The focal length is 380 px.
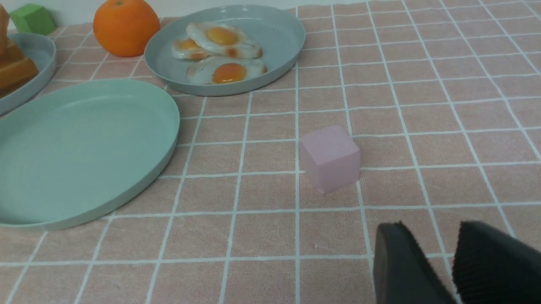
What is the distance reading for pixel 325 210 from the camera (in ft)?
0.933

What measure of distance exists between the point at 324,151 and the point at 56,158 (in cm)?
24.6

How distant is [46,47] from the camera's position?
495mm

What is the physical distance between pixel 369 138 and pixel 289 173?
8.0 cm

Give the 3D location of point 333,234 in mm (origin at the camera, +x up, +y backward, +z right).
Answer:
(-53, -268, 38)

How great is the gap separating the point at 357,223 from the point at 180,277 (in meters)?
0.128

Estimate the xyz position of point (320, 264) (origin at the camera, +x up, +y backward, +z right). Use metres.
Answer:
(-0.070, -0.254, 0.027)

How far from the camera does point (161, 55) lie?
461 millimetres

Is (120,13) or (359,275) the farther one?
(120,13)

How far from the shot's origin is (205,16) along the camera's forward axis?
51.3 centimetres

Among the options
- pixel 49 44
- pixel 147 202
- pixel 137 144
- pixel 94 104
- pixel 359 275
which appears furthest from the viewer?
pixel 49 44

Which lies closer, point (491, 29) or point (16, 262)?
point (16, 262)

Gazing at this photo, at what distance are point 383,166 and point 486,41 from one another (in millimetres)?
236

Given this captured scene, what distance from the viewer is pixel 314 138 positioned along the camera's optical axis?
0.290m

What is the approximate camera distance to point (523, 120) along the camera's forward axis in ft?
1.097

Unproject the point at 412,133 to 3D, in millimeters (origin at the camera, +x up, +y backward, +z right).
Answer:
(23, -336, 117)

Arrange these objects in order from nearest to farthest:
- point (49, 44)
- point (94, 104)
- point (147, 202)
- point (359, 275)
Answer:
point (359, 275) < point (147, 202) < point (94, 104) < point (49, 44)

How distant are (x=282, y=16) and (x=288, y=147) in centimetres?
22.9

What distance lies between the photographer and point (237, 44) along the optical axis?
44.6cm

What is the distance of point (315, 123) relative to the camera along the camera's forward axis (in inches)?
14.08

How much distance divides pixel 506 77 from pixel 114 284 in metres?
0.392

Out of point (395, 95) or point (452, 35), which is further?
point (452, 35)

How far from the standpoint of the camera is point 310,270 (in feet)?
0.824
